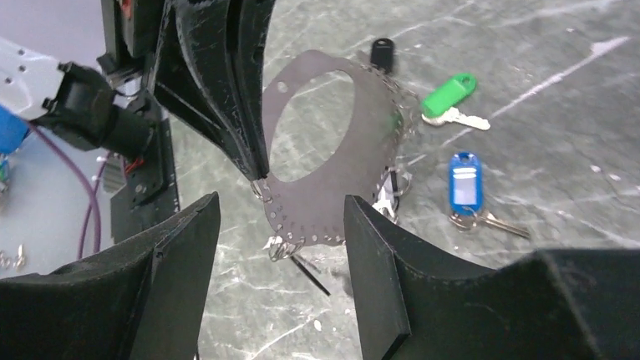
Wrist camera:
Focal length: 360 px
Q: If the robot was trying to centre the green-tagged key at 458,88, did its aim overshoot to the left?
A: yes
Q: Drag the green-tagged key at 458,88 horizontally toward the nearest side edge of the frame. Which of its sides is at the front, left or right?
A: right
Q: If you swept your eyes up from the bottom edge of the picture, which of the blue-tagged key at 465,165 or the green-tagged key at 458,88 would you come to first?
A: the blue-tagged key
